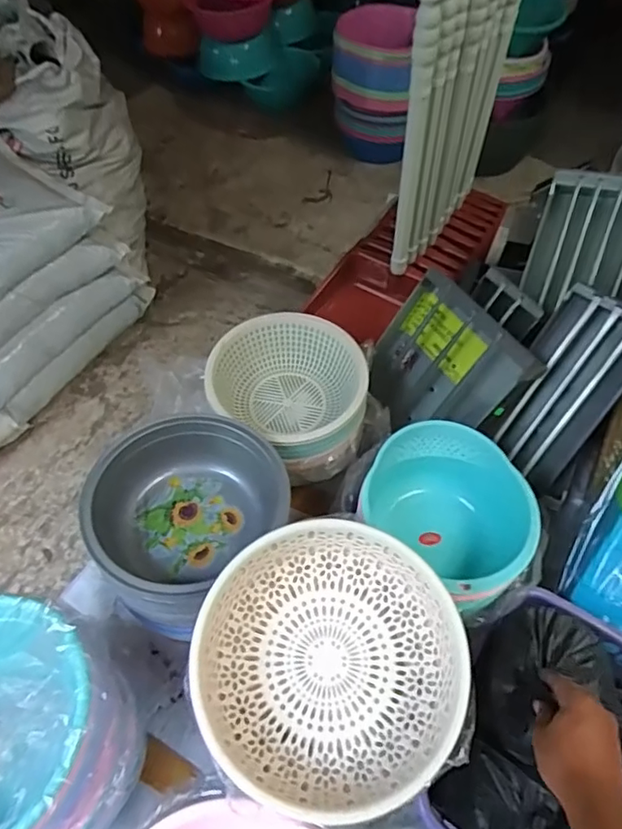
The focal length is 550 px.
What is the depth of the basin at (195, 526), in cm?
70.3
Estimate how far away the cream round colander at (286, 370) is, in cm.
87.0
